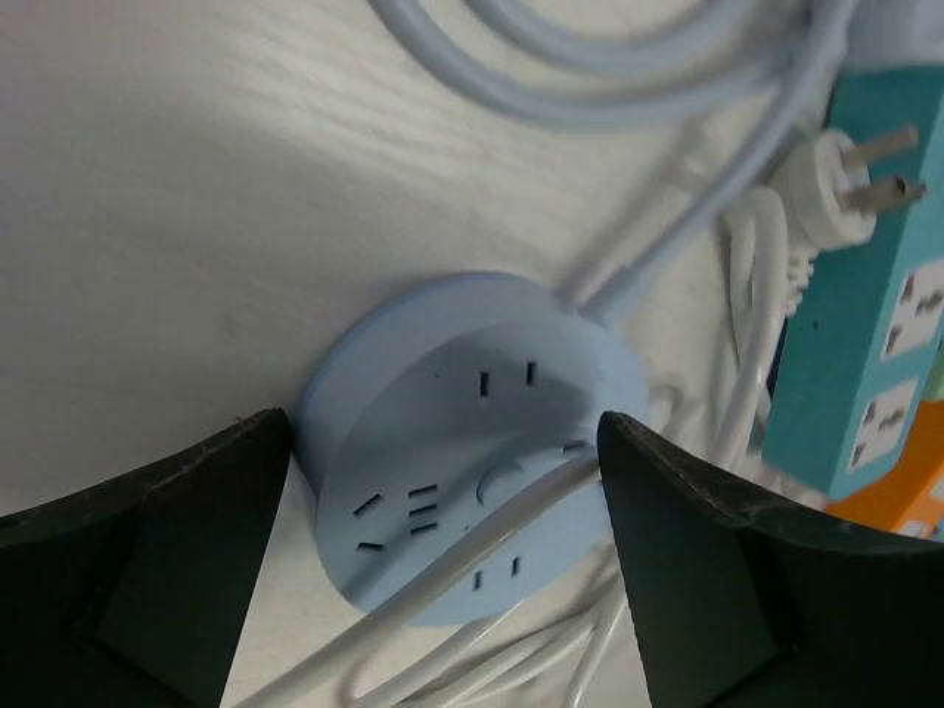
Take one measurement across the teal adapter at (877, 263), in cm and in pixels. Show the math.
Real size ≈ 15.0 cm
Endpoints: (830, 497), (917, 69)
Apparent size = √((917 - 830)² + (497 - 69)²) = 437 px
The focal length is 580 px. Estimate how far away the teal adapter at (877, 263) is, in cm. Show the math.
Distance = focal length × real size / apparent size = 580 × 15.0 / 437 = 19.9 cm
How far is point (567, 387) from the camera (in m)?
0.153
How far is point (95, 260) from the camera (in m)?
0.116
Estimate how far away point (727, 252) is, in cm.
19.5
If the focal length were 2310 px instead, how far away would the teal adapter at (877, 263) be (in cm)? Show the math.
Distance = focal length × real size / apparent size = 2310 × 15.0 / 437 = 79.3 cm
